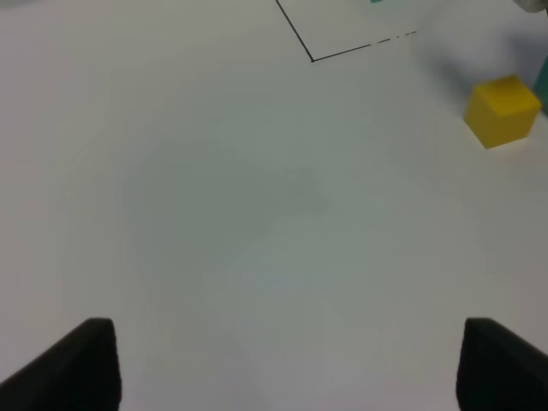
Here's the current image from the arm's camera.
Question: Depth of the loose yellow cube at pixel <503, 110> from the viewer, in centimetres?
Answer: I'd estimate 41.4 centimetres.

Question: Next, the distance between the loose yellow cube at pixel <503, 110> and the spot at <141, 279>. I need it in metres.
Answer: My estimate is 0.306 metres.

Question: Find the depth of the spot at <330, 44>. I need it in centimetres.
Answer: I'd say 51.9 centimetres.

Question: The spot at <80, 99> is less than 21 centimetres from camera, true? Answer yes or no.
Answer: No.

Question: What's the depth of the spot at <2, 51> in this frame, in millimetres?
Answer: I'd say 525 millimetres.

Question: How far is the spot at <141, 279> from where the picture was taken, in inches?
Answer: 14.6 inches or so.

